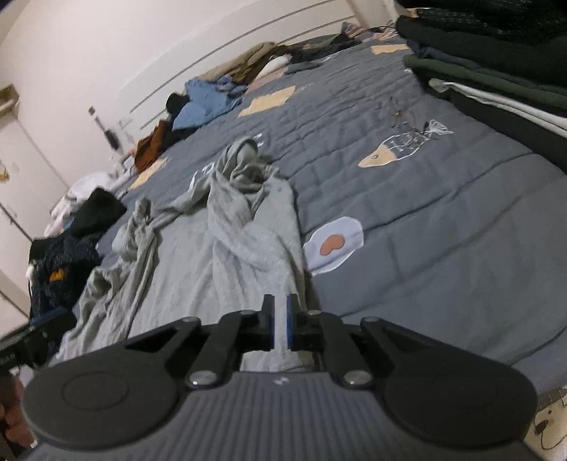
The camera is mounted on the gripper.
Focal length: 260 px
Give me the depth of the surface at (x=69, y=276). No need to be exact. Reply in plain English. About 0.46 m from the camera.
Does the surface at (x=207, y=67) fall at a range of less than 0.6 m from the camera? no
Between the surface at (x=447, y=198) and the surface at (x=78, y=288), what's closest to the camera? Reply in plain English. The surface at (x=447, y=198) is closest.
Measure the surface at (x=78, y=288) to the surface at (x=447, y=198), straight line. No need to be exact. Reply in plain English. Best guess: 0.70 m.
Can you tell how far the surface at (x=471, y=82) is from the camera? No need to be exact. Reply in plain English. It's roughly 0.24 m from the lens.
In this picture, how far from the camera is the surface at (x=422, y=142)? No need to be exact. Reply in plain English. Roughly 0.29 m.
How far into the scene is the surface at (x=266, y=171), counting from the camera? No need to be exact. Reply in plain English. The surface at (x=266, y=171) sits about 0.38 m away.
